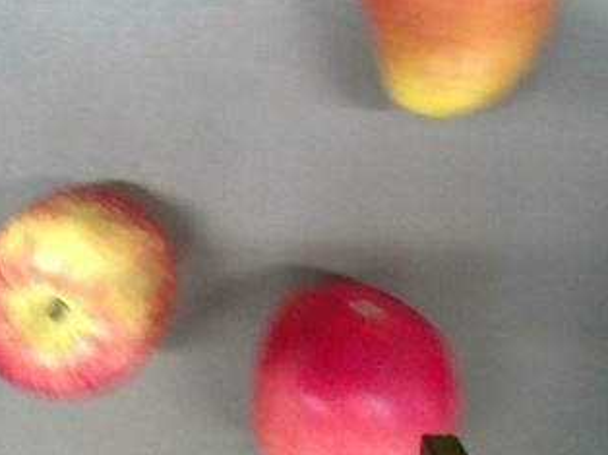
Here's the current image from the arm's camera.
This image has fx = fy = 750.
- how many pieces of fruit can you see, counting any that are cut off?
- three
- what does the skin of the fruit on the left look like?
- blotchy red and yellow
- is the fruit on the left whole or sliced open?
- whole
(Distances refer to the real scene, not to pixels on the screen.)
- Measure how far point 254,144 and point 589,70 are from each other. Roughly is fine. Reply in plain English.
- About 128 millimeters.
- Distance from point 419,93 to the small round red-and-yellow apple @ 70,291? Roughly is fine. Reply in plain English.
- 133 millimeters or so.
